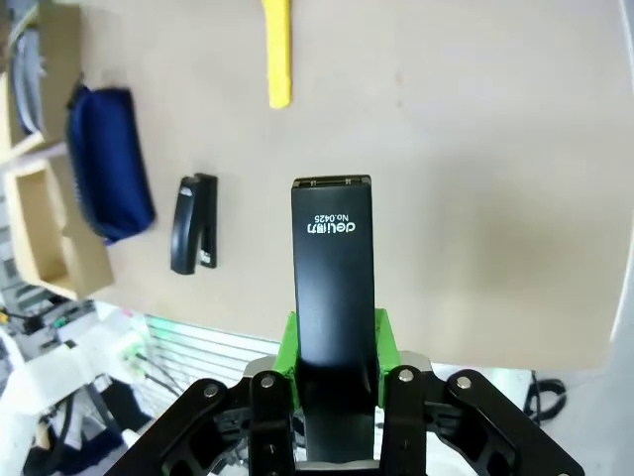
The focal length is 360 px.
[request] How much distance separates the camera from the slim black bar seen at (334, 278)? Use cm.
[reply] 12.8cm
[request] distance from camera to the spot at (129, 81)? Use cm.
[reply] 42.3cm
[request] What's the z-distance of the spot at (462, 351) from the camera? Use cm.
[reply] 34.2cm
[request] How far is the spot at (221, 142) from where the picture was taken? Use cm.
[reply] 38.8cm
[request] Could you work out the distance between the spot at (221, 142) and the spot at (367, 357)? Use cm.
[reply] 32.9cm
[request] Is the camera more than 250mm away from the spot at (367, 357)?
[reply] Nope
